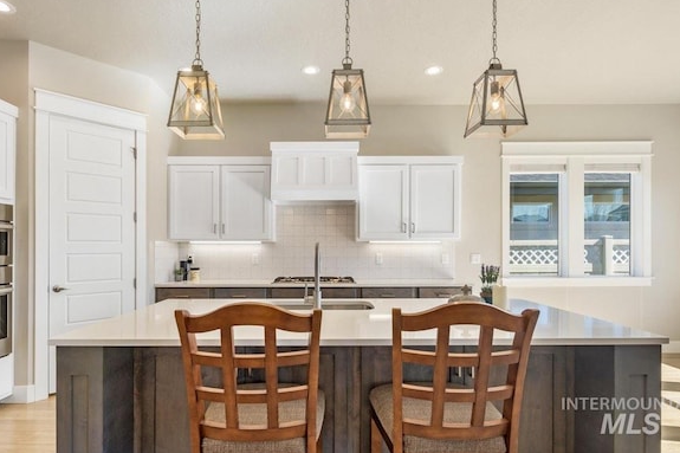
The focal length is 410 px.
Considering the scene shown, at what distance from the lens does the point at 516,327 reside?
137cm

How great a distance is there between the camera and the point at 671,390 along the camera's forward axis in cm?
358

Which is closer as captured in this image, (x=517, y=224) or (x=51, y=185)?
(x=51, y=185)

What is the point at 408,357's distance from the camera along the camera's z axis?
4.55 feet

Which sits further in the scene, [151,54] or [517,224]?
[517,224]

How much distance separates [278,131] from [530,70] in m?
2.65

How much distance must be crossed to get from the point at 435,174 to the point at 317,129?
1.44 m

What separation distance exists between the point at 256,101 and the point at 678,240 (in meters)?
5.07

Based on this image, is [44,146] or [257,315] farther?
[44,146]

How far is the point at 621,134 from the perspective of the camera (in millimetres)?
4841

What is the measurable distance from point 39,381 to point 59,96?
7.55ft

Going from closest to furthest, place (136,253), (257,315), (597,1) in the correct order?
(257,315), (597,1), (136,253)

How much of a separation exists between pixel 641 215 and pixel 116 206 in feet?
18.5

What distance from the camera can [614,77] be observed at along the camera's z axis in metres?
4.08

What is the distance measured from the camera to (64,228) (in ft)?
11.2

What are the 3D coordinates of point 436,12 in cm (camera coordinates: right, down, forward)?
(67, -149, 287)

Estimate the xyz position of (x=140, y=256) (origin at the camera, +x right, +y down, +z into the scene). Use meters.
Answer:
(-1.91, 0.28, 3.92)

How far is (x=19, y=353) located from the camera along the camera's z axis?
3.18 m

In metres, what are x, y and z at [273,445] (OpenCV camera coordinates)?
(-0.22, 0.74, 1.41)

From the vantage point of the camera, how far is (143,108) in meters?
3.94

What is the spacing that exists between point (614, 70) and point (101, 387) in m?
4.68

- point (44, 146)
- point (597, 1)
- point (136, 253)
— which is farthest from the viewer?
point (136, 253)

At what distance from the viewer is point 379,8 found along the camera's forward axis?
2804 mm
